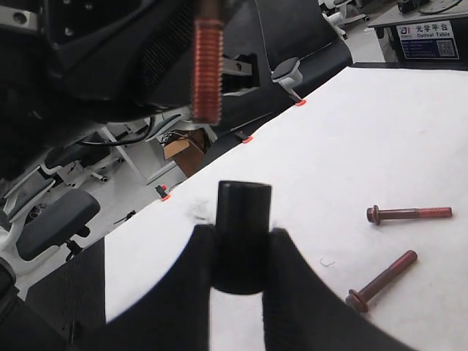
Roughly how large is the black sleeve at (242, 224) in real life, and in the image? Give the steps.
Actual size ≈ 3.3 cm
Endpoints: (238, 294), (245, 181)
Apparent size = √((245 − 238)² + (294 − 181)²) = 113 px
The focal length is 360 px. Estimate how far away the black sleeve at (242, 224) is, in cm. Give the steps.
Depth = focal length × actual size ÷ apparent size = 360 × 3.3 ÷ 113 = 10.5 cm
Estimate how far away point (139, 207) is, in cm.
253.2
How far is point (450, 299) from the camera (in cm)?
27.0
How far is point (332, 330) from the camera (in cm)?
6.7
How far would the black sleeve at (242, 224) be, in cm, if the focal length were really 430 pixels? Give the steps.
Depth = focal length × actual size ÷ apparent size = 430 × 3.3 ÷ 113 = 12.6 cm
